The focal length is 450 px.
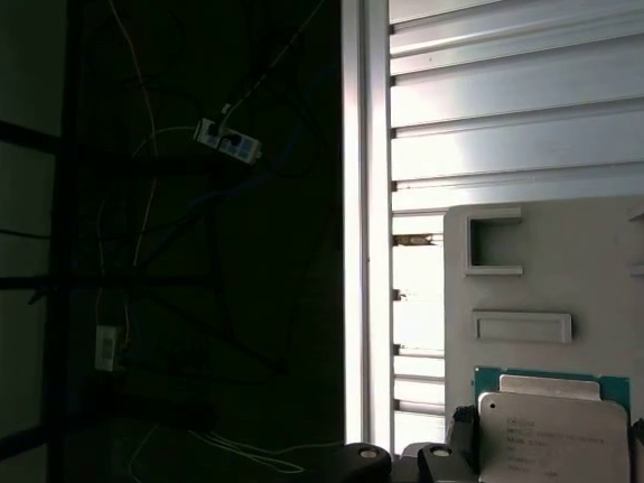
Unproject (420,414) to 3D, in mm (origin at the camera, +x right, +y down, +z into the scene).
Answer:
(66, 116, 294)

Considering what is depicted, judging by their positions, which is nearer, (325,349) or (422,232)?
(422,232)

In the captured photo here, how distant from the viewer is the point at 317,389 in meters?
1.114

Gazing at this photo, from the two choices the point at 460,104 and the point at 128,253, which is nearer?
the point at 460,104

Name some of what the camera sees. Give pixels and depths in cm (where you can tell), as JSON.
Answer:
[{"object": "cpu", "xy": [553, 444], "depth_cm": 13.3}, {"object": "grey fixture plate", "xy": [535, 252]}, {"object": "raised rectangular holder", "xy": [522, 326]}]

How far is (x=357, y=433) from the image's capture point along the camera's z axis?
30.7cm

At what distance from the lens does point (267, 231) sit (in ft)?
3.936

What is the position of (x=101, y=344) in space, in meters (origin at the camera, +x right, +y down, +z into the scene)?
(-0.722, 0.337, 1.411)

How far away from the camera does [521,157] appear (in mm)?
282

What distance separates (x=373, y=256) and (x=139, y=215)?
48.27 inches

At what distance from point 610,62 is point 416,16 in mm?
122

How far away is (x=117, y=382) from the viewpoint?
1.368 m

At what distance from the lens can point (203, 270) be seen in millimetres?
1273

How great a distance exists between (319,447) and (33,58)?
1415mm

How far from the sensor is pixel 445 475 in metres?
0.103

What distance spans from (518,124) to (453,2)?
3.67 inches

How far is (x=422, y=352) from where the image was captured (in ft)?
0.975

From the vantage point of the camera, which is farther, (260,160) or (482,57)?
(260,160)
